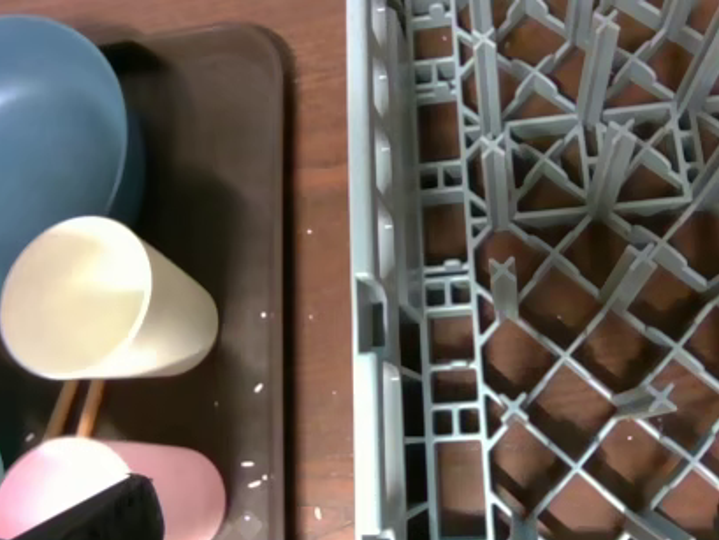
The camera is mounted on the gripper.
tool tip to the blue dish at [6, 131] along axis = 32cm.
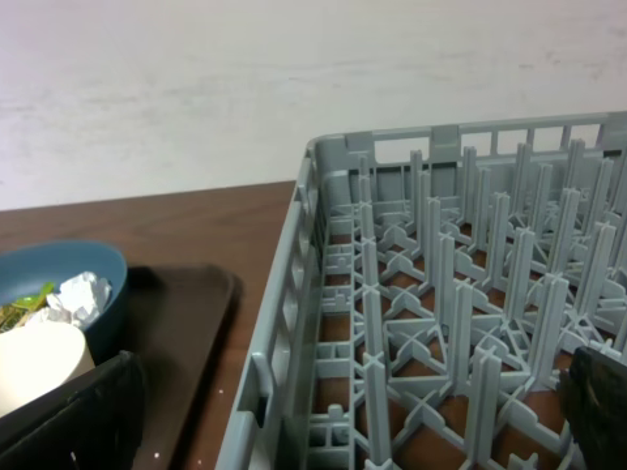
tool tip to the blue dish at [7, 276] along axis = 27cm.
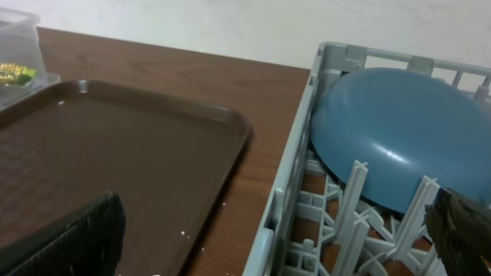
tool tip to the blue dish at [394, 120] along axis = 18cm.
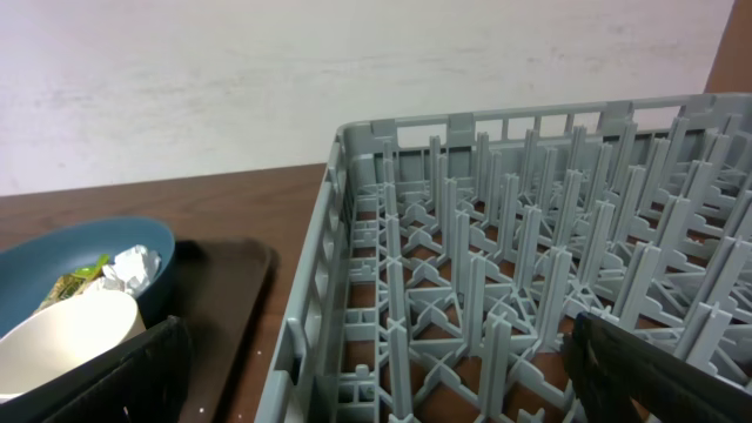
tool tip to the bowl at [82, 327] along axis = 11cm.
